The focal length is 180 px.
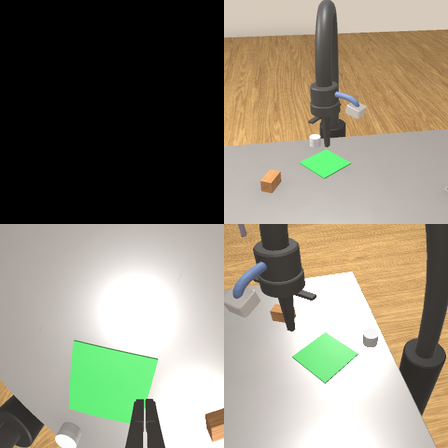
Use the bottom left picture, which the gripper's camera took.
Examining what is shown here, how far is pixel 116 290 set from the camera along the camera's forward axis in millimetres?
207

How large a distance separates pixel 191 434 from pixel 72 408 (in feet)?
0.61

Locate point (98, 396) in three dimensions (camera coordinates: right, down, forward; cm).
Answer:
(-2.0, 8.2, 24.0)

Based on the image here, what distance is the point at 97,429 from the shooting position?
26.1 cm

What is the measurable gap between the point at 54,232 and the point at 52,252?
0.084ft

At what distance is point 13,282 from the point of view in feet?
0.74

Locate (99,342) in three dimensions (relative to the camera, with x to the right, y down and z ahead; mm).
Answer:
(-15, 8, 225)

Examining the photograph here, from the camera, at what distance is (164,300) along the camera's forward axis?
0.655ft

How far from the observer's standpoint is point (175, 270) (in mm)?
189

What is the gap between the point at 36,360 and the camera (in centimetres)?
24.8

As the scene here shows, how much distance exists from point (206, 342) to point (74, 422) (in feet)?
0.74

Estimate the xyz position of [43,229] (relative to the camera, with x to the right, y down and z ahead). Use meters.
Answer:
(-0.096, -0.136, 0.204)

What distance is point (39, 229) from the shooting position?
204mm

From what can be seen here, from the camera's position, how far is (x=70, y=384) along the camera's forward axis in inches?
9.57

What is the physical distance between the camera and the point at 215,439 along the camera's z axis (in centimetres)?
19.8
